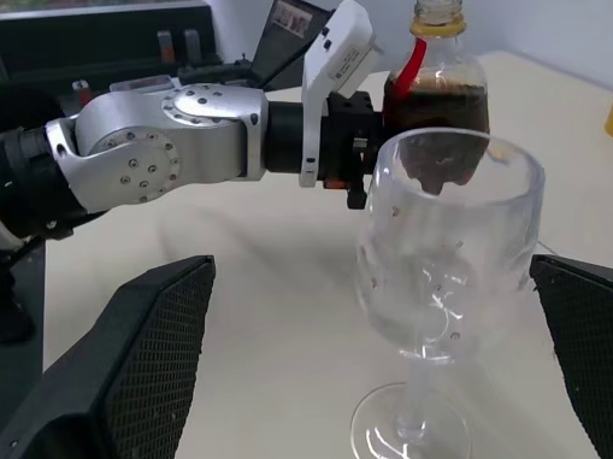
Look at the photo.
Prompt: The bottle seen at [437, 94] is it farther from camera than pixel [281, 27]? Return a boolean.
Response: False

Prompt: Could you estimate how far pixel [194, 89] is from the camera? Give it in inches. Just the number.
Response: 11.7

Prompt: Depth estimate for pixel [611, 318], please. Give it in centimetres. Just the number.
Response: 7.4

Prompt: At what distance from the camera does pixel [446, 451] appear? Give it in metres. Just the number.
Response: 0.261

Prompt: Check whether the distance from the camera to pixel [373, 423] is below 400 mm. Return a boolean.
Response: True

